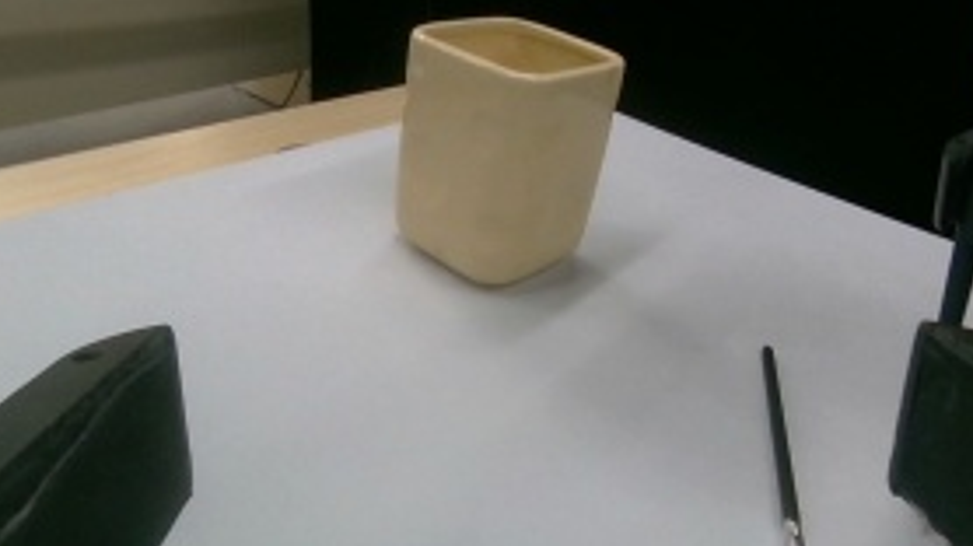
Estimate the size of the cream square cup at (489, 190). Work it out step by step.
Actual size ≈ 14.0 cm
Opposite edges: (471, 282), (523, 21)
Size in the image = √((523 − 471)² + (282 − 21)²) = 266 px
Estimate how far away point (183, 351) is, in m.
0.309
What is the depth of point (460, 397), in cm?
31.0
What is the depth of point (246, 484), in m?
0.257
